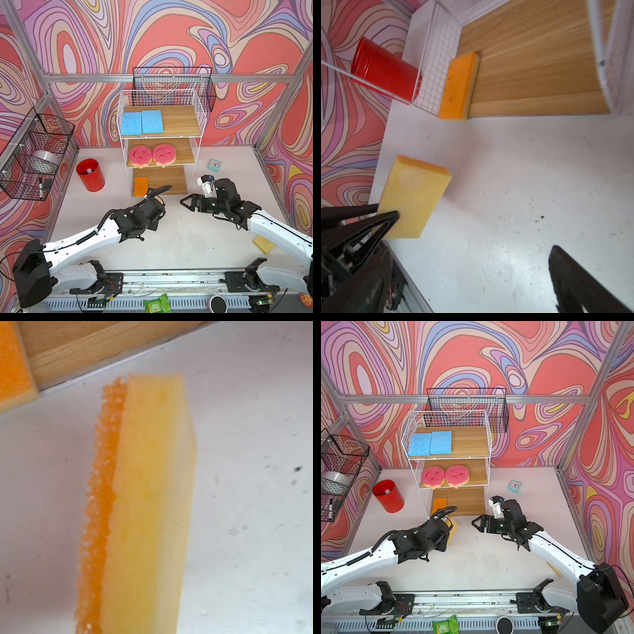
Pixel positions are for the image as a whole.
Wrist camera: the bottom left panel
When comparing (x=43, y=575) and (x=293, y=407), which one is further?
(x=293, y=407)

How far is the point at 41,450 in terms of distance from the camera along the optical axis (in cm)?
22.5

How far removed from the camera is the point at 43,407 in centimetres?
23.3

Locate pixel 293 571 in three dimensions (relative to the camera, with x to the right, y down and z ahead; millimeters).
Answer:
(91, 60, 222)

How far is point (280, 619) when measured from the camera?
21.5 cm

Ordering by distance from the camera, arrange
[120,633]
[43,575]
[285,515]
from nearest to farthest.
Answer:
[120,633] < [43,575] < [285,515]

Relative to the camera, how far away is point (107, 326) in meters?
0.23

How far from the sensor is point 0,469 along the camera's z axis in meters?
0.22

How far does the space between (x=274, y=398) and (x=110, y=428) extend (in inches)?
7.78

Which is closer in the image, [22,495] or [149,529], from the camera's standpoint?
[149,529]

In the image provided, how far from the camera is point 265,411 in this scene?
24.5 cm

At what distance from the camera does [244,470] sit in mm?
234

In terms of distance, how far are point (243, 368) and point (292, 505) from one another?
10.3 cm

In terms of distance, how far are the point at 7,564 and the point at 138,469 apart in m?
0.17

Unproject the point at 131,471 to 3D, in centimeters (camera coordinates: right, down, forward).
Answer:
(-0.7, -0.1, 7.9)

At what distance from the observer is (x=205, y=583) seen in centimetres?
21.5

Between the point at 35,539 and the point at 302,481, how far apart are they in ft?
0.64
